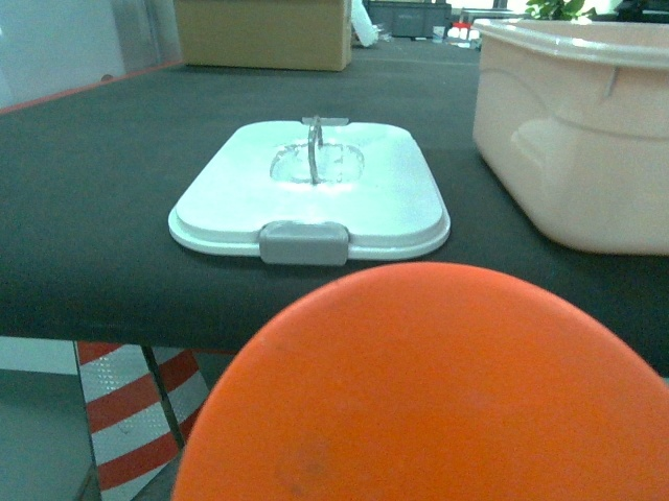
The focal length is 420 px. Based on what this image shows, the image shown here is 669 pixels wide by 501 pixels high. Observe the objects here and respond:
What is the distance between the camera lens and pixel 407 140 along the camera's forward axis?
0.526 meters

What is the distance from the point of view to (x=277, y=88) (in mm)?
934

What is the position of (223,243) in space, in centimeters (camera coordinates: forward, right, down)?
(32.6, -9.4, -1.3)

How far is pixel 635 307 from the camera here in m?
0.295

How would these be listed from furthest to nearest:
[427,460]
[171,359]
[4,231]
[171,359] → [4,231] → [427,460]

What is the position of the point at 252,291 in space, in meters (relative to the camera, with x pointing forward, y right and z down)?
(0.308, -0.067, 0.022)

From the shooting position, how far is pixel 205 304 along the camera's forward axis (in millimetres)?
309

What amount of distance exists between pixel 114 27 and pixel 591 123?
3.809 feet

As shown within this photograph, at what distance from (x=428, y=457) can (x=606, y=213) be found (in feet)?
0.955

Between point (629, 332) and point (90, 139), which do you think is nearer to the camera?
point (629, 332)

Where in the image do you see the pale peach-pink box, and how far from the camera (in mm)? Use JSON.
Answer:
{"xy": [575, 125], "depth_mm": 272}

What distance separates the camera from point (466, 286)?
7.5 cm

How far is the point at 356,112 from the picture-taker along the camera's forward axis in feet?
2.455

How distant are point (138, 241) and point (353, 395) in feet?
1.077

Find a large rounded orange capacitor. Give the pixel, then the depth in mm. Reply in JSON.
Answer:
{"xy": [439, 397], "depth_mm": 65}

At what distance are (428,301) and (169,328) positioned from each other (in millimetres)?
290

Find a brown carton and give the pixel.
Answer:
(262, 32)

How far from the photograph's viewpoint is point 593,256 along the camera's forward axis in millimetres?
330

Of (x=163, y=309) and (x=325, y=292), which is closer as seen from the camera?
(x=325, y=292)

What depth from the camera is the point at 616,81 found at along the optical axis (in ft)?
0.783
